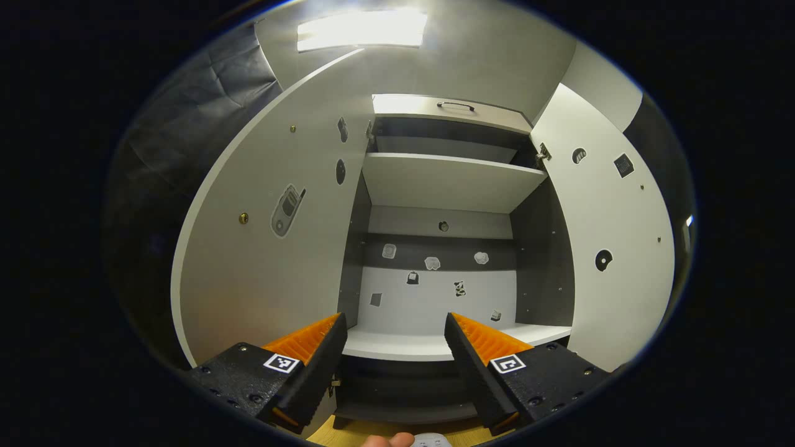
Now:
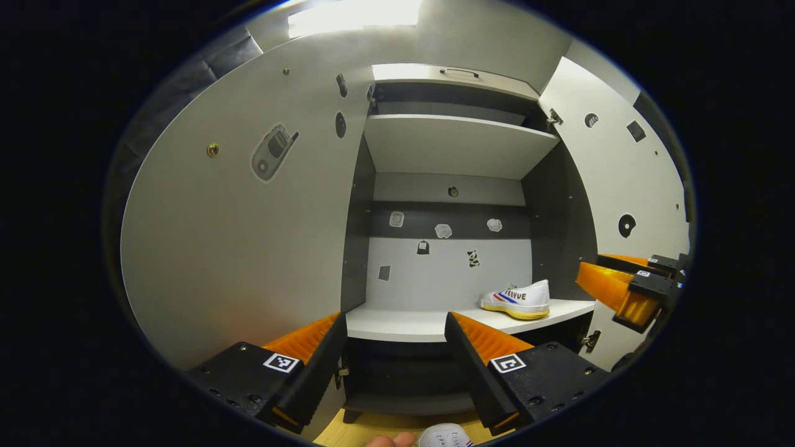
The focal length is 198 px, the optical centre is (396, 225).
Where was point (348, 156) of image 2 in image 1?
[346, 199]
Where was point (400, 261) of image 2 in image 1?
[391, 290]
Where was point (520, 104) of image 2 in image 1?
[512, 138]
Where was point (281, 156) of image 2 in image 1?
[292, 214]
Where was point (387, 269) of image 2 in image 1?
[378, 296]
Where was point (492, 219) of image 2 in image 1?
[479, 252]
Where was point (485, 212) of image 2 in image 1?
[473, 245]
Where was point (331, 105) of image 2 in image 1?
[333, 153]
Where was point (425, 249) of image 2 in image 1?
[414, 280]
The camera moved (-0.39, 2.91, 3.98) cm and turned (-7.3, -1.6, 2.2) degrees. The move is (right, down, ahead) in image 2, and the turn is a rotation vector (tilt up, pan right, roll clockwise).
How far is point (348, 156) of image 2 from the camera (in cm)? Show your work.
Match in image 1: (346, 199)
Lens distortion: too large to triangulate
Depth by eye ≈ 26.8 cm
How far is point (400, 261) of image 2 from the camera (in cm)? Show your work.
Match in image 1: (391, 290)
Lens distortion: too large to triangulate
Depth by eye ≈ 52.6 cm
